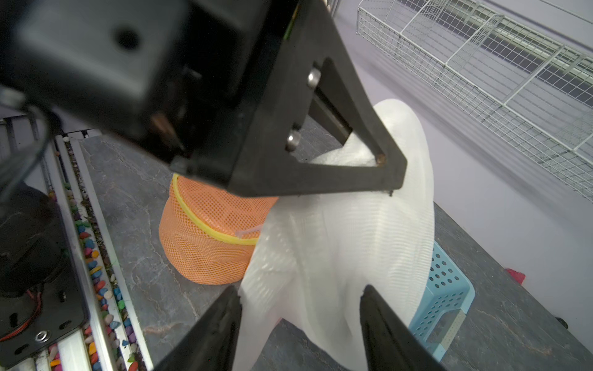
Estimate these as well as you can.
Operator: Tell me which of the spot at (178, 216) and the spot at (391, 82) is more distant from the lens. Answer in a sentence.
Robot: The spot at (391, 82) is the farther one.
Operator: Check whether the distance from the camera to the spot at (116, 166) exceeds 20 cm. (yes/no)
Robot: Yes
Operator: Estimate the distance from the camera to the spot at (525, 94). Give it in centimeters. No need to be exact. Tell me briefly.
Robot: Somewhere near 42 cm.
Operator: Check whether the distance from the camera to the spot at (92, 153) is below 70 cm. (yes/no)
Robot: Yes
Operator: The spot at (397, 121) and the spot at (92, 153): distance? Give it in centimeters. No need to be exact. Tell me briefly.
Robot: 54 cm
